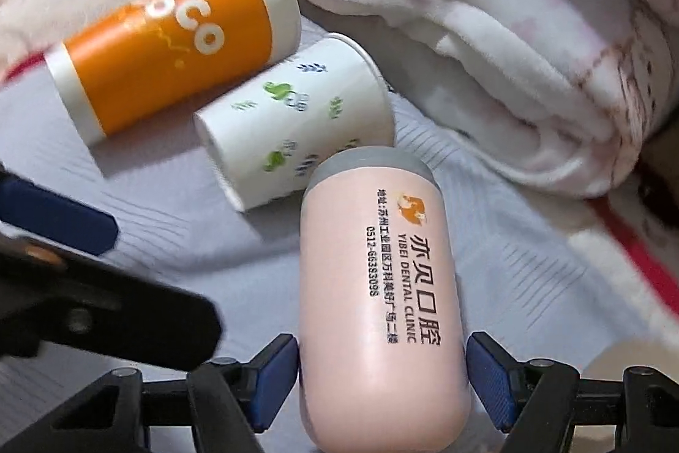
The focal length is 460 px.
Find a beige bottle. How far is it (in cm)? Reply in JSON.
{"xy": [385, 386], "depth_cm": 11.6}
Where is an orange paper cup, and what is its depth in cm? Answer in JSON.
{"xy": [225, 21], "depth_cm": 20.9}
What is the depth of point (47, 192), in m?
0.144
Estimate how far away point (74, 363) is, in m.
0.165
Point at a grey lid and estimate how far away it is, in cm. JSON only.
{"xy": [361, 156], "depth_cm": 15.6}
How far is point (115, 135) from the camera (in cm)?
22.7
